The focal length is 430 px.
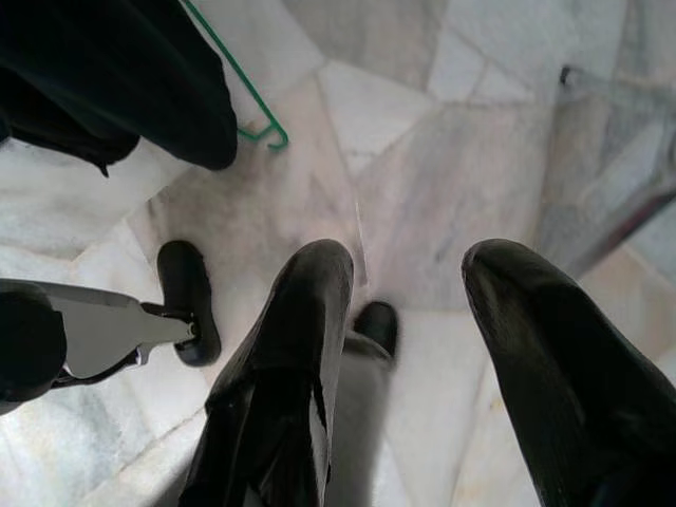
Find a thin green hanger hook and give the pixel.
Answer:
(268, 116)

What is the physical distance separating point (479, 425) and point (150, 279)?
21.89 inches

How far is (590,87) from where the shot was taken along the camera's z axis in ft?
2.040

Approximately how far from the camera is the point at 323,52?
64.7 cm

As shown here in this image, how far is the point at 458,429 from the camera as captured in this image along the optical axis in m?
0.644

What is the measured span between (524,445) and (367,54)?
25.83 inches

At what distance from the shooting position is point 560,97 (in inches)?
24.63

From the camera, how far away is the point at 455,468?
2.124ft

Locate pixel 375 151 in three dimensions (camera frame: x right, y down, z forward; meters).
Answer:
(0.058, -0.142, 0.645)

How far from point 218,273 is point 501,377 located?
2.061ft

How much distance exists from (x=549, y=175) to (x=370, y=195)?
267 millimetres

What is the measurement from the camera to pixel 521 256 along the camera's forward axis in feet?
0.303

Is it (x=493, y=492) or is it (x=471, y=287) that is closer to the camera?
(x=471, y=287)

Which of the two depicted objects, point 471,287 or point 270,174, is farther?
point 270,174

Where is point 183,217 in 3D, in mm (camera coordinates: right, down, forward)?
(-241, -45, 667)

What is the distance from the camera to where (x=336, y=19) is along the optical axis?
25.37 inches

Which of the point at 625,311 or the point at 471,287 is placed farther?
the point at 625,311

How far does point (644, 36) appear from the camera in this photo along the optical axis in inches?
24.19
